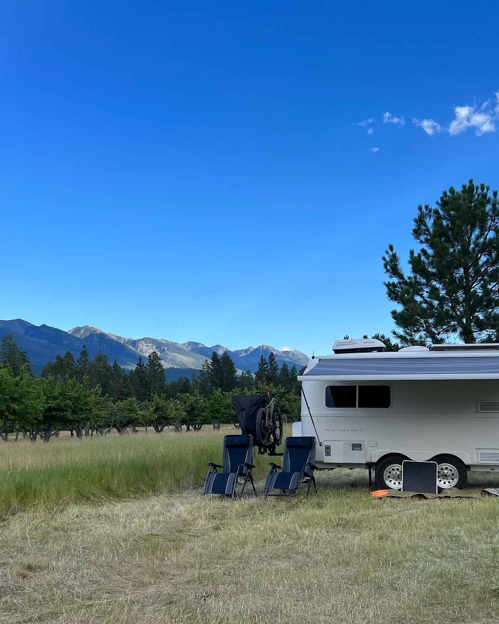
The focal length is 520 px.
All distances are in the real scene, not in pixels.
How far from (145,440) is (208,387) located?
56.6 m

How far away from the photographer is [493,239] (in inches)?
632

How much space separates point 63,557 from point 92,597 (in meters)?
1.14

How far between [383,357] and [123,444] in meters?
8.16

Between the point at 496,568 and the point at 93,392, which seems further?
the point at 93,392

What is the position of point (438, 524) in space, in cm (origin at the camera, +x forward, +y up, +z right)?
(581, -236, 210)

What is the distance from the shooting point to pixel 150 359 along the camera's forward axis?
245 ft

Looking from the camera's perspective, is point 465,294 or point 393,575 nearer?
point 393,575

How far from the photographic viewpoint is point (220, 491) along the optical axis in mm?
8008

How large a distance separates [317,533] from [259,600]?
1.99 m

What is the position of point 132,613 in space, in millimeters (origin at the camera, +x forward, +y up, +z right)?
(3625, -2086, -811)

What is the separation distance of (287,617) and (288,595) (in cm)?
36

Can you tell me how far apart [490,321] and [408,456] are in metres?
8.38

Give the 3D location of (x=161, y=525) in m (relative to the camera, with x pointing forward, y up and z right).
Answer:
(6.12, -2.50, -1.03)

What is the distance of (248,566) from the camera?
14.9 feet

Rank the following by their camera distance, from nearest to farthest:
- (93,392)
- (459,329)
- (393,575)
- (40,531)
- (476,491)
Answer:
1. (393,575)
2. (40,531)
3. (476,491)
4. (459,329)
5. (93,392)

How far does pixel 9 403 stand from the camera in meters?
20.2

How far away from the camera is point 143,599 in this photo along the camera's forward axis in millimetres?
3898

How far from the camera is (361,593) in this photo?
3785mm

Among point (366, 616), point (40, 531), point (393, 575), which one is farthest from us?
point (40, 531)

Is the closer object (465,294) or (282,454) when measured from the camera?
(282,454)

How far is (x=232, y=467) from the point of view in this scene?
348 inches

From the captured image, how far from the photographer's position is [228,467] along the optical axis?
885 centimetres
